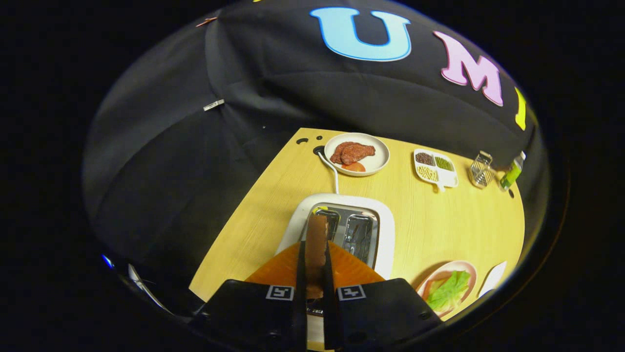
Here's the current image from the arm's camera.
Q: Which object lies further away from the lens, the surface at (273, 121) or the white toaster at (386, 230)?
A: The surface at (273, 121) is the farther one.
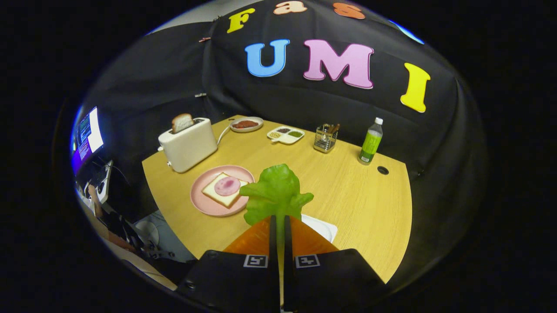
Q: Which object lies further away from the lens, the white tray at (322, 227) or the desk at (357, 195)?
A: The desk is the farther one.
